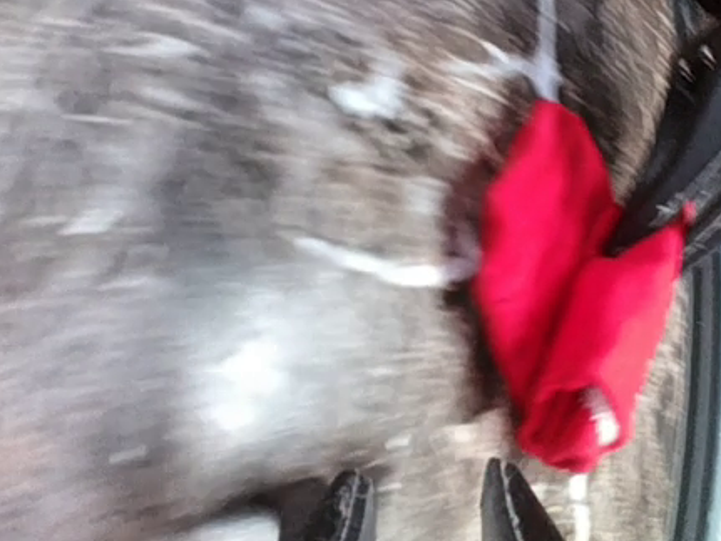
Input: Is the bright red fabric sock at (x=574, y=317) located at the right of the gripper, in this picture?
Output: yes
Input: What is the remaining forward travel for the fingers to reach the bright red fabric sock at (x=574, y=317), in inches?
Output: About 1.6 inches.
